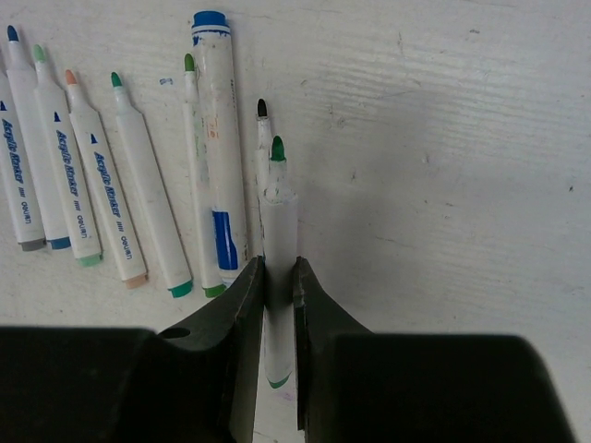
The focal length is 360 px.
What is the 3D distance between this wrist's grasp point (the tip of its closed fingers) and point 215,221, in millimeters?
38

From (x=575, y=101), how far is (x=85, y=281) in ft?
0.827

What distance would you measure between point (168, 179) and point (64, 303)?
11.5 cm

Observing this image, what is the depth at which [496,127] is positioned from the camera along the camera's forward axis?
13.7 centimetres

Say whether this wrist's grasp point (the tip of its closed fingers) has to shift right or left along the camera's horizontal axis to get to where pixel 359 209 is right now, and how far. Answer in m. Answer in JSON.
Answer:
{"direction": "right", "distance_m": 0.034}

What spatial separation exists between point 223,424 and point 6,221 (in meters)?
0.219

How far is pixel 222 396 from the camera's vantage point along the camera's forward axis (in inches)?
2.36

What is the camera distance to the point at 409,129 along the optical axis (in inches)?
5.70

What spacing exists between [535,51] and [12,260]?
29.1 centimetres

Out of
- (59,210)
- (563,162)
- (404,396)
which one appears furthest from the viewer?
(59,210)

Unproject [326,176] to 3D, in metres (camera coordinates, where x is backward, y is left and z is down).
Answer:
(-0.158, -0.013, -0.022)

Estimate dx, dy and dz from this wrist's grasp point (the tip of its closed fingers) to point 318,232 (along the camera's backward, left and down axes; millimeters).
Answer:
(-17, -17, -14)

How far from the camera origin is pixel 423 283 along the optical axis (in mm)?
160

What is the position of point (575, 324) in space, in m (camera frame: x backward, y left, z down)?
(-0.148, -0.116, 0.040)

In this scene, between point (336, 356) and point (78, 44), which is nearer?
point (336, 356)

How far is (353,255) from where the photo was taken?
0.541 ft

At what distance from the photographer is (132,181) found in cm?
18.5

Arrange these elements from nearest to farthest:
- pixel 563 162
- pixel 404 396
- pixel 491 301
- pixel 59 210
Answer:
pixel 404 396, pixel 563 162, pixel 491 301, pixel 59 210

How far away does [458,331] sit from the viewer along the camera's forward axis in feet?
0.531

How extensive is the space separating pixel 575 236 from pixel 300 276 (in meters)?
0.110

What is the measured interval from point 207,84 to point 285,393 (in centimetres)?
16.0

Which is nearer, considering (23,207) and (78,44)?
(78,44)

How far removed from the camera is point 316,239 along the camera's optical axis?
0.167 metres

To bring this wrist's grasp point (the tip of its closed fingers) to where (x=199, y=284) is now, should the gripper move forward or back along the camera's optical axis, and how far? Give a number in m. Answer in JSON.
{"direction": "forward", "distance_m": 0.042}

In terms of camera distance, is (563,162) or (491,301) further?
(491,301)

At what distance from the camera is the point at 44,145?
18.1cm

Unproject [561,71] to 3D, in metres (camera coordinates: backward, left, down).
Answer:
(-0.127, -0.094, -0.055)
